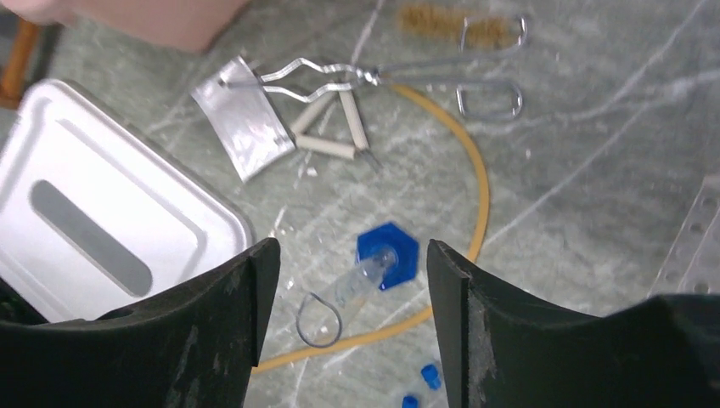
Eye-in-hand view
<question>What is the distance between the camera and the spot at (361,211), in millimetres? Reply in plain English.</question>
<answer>The spot at (361,211) sits 315 mm from the camera.</answer>
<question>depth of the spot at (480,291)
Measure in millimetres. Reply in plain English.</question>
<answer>The depth of the spot at (480,291) is 89 mm.</answer>
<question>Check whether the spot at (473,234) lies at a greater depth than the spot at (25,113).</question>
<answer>no</answer>
